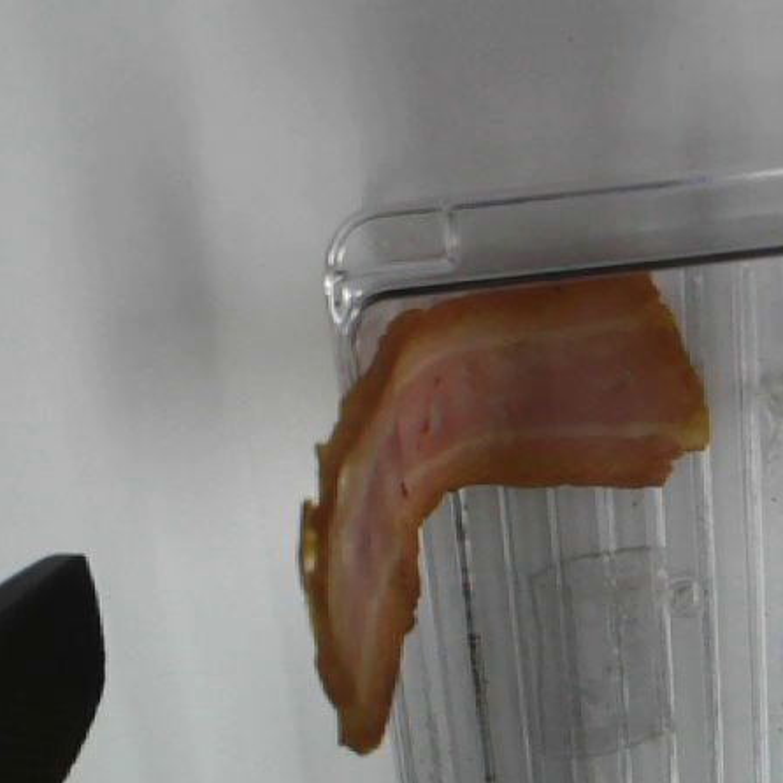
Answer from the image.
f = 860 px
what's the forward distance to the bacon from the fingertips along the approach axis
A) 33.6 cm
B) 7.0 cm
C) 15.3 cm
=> B)
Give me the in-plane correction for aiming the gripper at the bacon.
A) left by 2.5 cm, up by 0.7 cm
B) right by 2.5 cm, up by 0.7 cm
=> B)
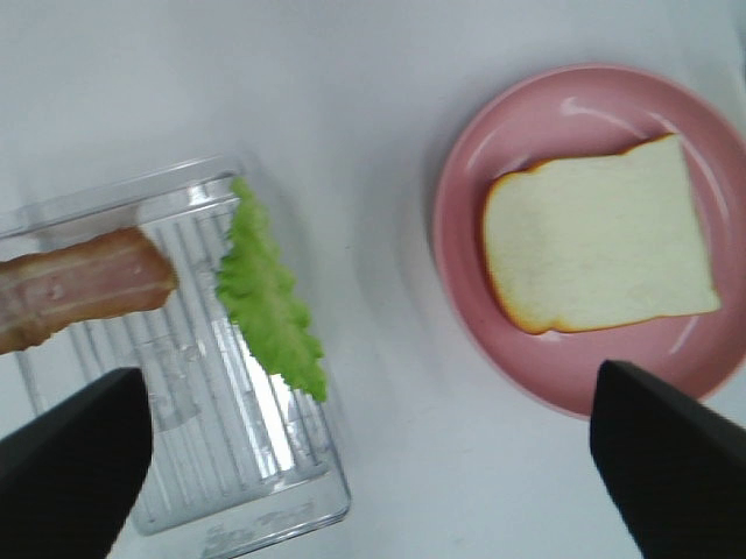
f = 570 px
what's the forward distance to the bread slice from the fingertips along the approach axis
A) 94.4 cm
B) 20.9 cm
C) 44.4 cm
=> B)
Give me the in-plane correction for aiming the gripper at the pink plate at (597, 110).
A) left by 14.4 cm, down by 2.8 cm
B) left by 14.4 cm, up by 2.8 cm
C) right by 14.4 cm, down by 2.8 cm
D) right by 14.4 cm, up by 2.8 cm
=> D)
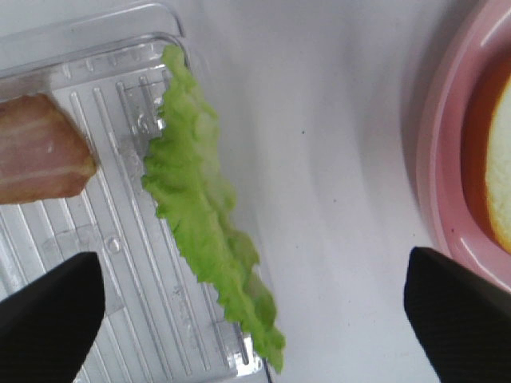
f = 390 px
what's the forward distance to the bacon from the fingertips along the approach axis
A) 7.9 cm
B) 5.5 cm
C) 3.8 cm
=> A)
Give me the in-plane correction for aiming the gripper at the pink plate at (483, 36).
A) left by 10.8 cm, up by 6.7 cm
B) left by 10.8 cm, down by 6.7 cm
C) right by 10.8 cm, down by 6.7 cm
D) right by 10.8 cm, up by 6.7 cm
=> D)
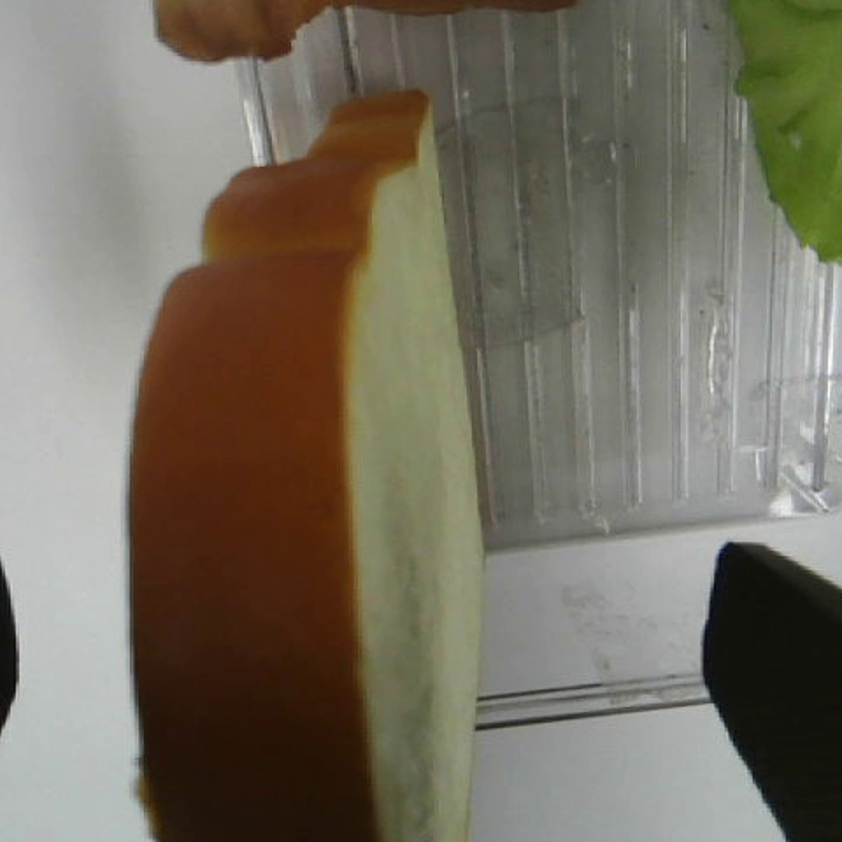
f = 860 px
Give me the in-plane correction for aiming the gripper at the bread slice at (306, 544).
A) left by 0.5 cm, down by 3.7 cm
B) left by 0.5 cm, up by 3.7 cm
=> B)
